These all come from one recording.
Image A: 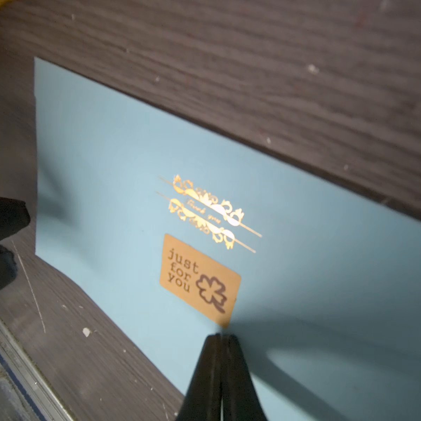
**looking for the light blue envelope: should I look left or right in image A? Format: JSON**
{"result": "right"}

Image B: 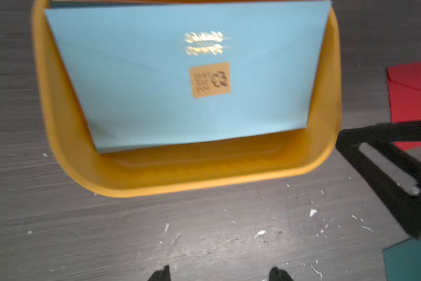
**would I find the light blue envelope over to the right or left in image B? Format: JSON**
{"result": "left"}

